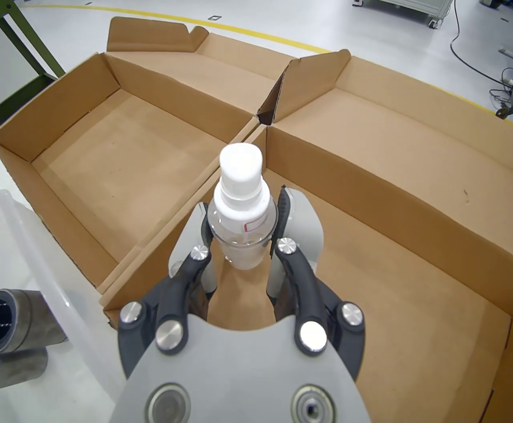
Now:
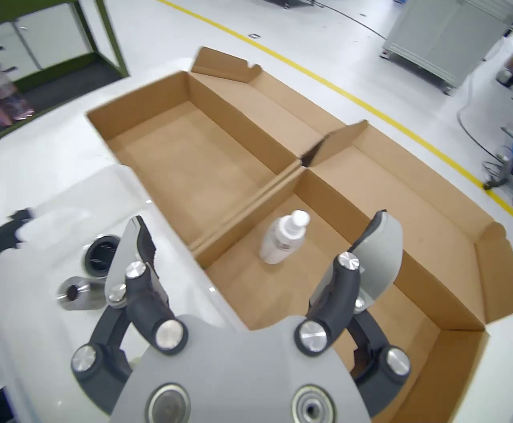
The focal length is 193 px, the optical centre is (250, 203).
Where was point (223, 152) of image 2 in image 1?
[165, 139]
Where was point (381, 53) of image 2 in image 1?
[354, 2]
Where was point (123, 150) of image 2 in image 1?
[47, 168]
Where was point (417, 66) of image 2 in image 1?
[395, 6]
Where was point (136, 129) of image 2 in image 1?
[62, 139]
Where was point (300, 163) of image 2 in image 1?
[259, 121]
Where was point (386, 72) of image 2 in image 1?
[363, 19]
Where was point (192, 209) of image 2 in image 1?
[131, 222]
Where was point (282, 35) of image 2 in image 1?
[244, 9]
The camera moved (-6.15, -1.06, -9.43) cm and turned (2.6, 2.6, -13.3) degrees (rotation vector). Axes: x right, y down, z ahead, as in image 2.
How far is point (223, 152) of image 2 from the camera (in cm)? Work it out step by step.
Match in image 1: (165, 139)
Lens distortion: small
Corrected for the turn = (165, 139) rotated by (-2.6, -2.6, 13.3) degrees = (172, 129)
Parallax in x = 172 - 223 = -51 px
Pixels from centre = 172 - 250 = -78 px
Depth = (focal length × move right - pixels from centre × move ahead) / parallax = (193 × (-6.15) - (-78) × (-9.43)) / (-51) = (-1186.95 - 735.54) / (-51) = -1922.49 / (-51) = 37.7 cm
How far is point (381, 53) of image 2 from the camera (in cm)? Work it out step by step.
Match in image 1: (354, 2)
Lens distortion: too large to triangulate
Depth by eye ≈ 232.4 cm
